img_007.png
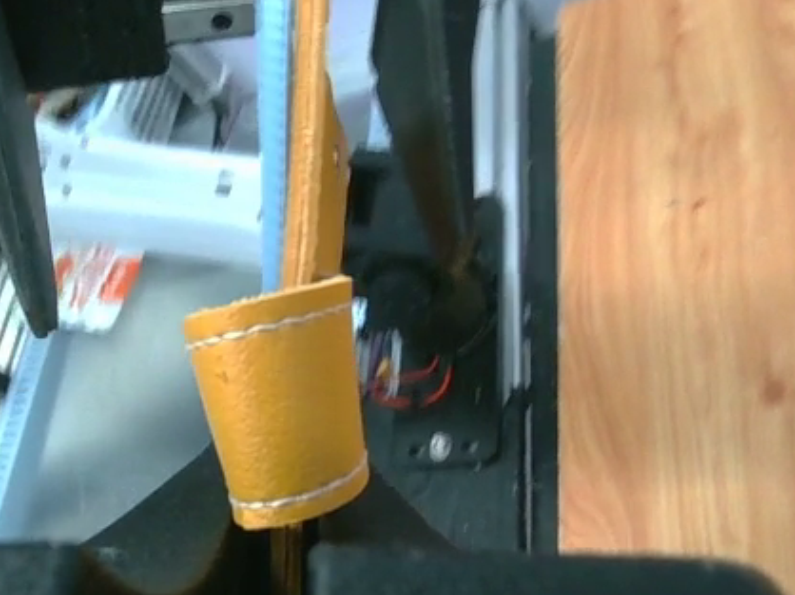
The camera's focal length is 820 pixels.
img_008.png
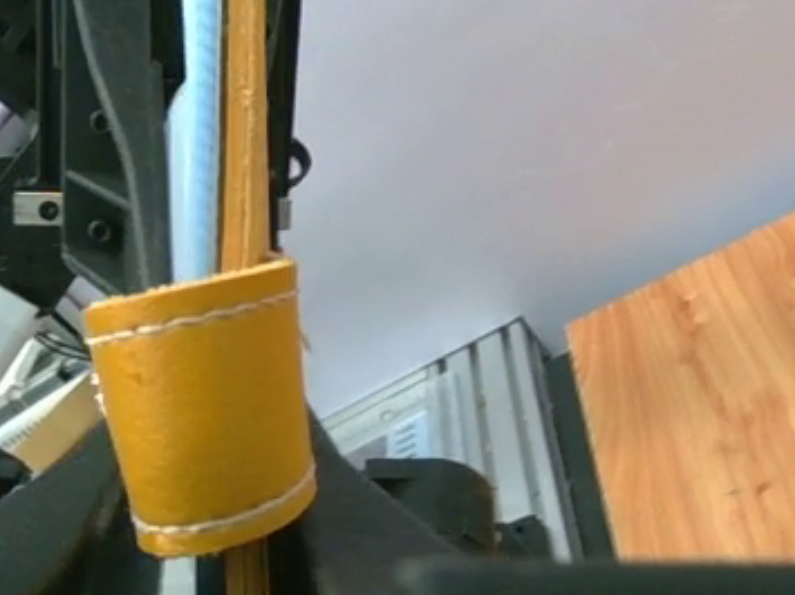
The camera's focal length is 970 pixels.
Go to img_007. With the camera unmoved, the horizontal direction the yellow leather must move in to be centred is right.
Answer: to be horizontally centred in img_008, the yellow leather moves right.
